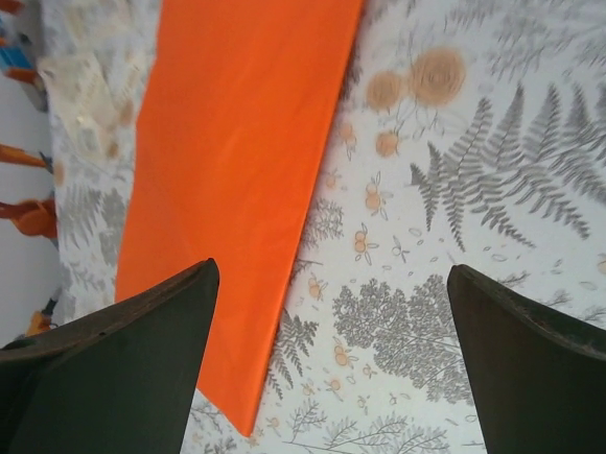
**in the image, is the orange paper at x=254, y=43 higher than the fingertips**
yes

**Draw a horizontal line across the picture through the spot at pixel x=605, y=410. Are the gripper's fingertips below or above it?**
above

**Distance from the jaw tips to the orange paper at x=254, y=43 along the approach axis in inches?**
11.2

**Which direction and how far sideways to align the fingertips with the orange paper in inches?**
3.0 left

